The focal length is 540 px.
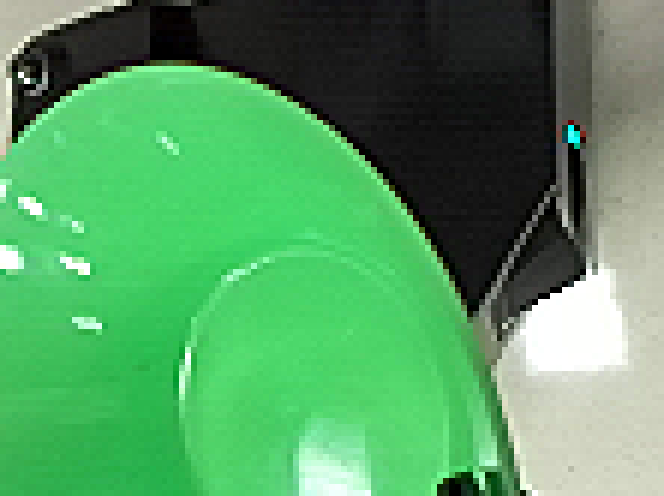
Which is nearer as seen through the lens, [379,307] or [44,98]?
[379,307]

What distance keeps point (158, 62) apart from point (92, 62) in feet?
0.336

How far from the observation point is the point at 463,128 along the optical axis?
1.379ft

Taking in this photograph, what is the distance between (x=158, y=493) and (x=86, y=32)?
0.610 metres

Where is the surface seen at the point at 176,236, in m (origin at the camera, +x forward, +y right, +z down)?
(0.190, -0.051, -0.004)

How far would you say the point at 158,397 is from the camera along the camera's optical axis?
198 millimetres

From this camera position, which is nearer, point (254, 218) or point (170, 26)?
point (254, 218)

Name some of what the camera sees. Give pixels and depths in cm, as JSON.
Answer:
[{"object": "lime green bowl", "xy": [212, 325], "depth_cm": 19.4}]

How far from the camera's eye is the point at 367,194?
0.139 m

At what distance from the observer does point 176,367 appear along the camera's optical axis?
19.8 centimetres

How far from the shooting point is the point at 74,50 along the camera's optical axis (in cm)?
66.7

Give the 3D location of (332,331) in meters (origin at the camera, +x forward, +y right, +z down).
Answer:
(0.172, 0.000, 0.027)

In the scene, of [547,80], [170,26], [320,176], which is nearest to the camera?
[320,176]

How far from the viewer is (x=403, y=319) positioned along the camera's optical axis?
0.155 m

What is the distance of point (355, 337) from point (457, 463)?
0.158 feet

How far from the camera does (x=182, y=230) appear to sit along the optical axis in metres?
0.188

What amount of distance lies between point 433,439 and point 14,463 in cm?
13.7

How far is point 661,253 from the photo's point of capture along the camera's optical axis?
610 mm
